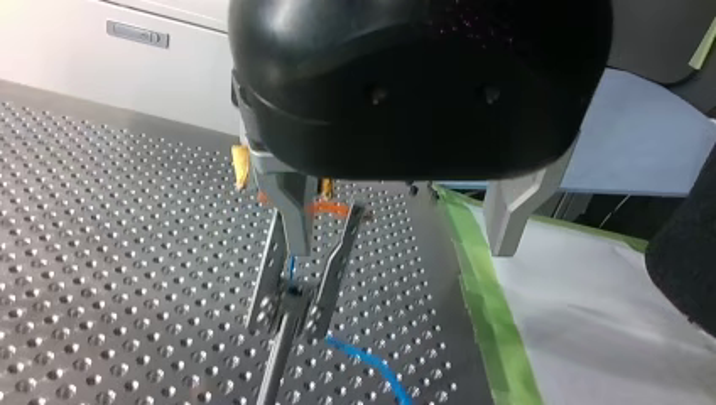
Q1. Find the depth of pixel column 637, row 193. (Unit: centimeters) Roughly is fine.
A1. 70 cm

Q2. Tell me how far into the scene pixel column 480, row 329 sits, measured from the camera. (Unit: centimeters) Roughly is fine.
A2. 43 cm

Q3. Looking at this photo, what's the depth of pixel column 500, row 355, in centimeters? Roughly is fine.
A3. 40 cm

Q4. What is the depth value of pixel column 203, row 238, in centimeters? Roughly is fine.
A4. 43 cm

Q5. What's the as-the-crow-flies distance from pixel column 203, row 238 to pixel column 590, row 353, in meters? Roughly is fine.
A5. 0.35 m

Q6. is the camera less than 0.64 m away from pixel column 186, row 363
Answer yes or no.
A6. yes

